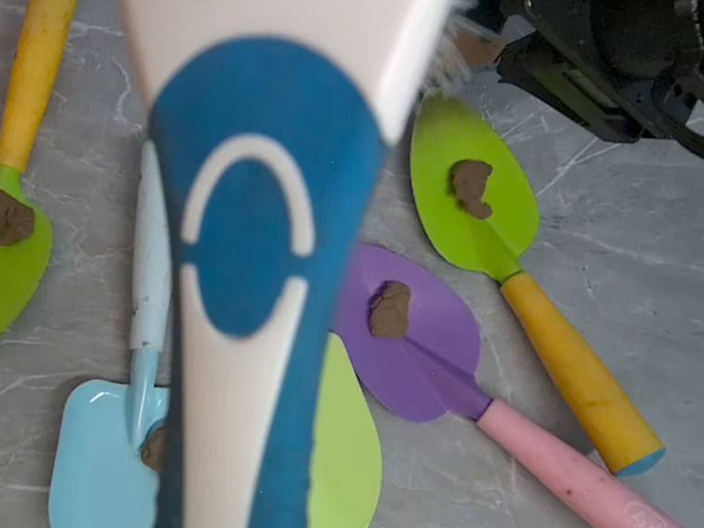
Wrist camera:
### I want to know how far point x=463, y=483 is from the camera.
The camera is 324 millimetres from point x=463, y=483.

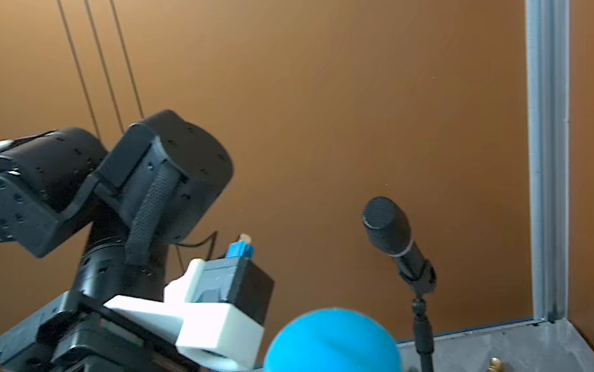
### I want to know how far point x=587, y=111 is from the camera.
The camera is 582 millimetres from point x=587, y=111.

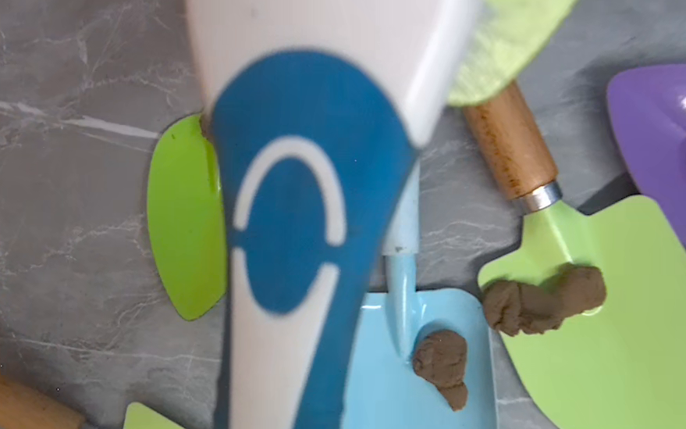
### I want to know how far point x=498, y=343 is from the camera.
The camera is 241 millimetres from point x=498, y=343.

